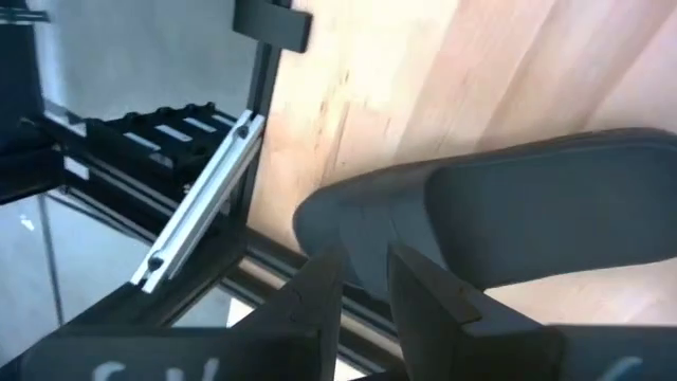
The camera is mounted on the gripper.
Along the gripper's axis, how far is the black slide located at [508, 212] ahead of the jaws? Give it in m. Answer in a sentence.
The along-axis distance from the fingertips to the black slide located at [508, 212] works out to 0.089 m.

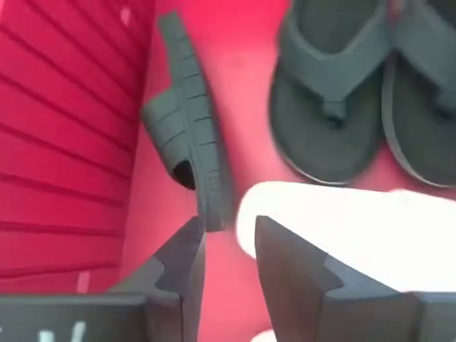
Along the gripper's axis, how far is the pink slides located at [359, 228] ahead of the jaws? Give it in m. Answer in a sentence.
The along-axis distance from the fingertips to the pink slides located at [359, 228] works out to 0.133 m.

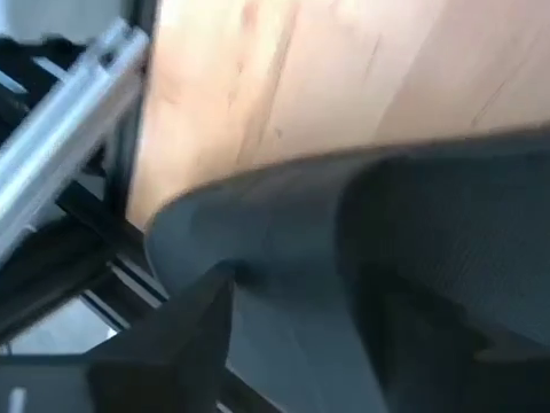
Along the gripper's axis, how far is the black slide located at [476, 218] ahead of the jaws? Give it in m. Answer in a sentence.
The along-axis distance from the fingertips to the black slide located at [476, 218] works out to 0.007 m.

